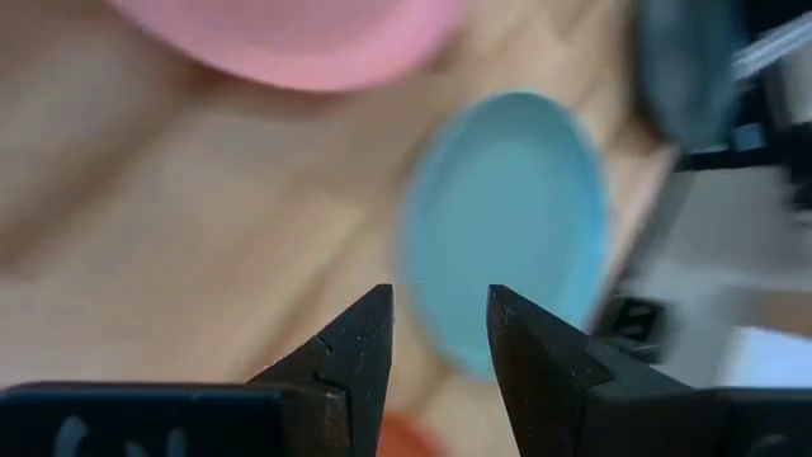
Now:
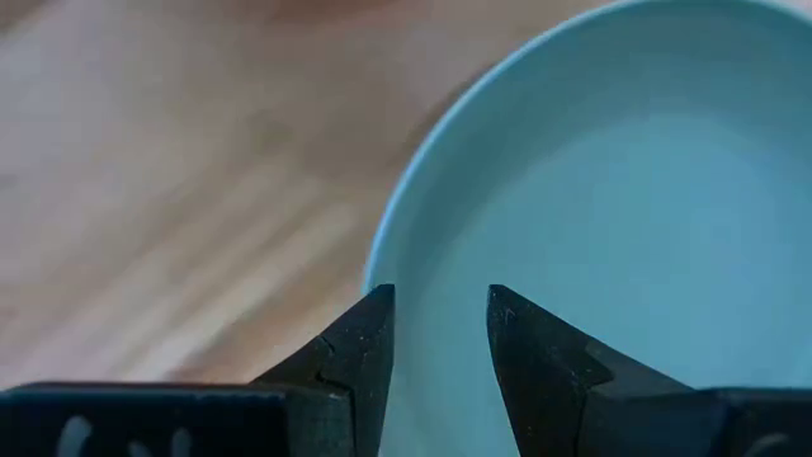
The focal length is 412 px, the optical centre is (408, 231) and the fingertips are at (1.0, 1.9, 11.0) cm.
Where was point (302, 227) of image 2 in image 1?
[324, 239]
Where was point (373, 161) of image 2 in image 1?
[378, 182]
